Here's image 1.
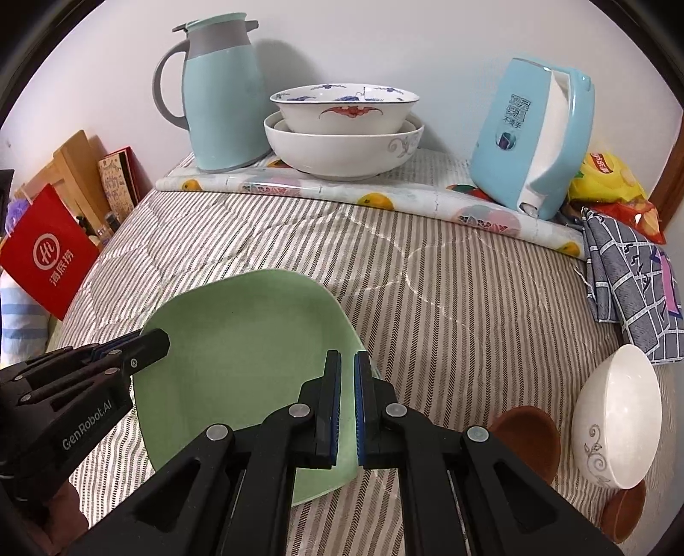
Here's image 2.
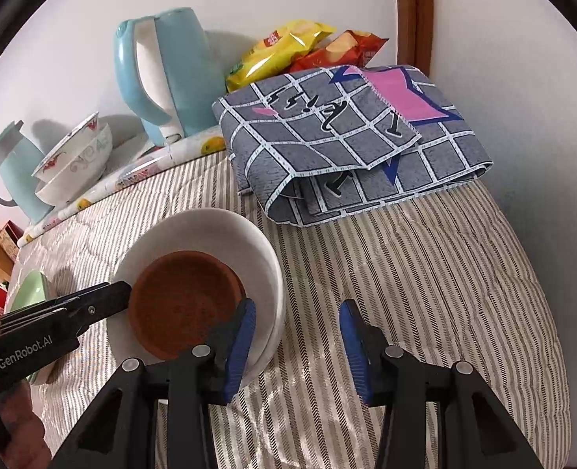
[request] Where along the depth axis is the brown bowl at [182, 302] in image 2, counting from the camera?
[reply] 5 inches
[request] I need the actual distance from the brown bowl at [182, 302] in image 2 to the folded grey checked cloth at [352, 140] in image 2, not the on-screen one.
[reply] 8 inches
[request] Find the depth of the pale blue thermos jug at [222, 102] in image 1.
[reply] 10 inches
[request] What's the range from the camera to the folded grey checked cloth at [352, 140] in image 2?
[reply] 8 inches
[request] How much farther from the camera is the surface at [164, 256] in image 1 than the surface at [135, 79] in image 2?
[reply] 2 inches
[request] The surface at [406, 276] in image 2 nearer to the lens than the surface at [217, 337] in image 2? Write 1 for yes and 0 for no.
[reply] 0
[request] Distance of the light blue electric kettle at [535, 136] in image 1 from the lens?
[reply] 8 inches
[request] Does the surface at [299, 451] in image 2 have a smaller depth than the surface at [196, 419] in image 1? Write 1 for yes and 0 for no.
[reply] 1
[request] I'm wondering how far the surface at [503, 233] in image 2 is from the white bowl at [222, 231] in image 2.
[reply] 10 inches
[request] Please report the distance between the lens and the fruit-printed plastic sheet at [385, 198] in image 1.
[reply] 10 inches
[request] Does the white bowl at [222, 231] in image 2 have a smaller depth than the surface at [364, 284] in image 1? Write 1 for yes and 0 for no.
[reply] 1
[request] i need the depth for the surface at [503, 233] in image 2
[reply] 7 inches
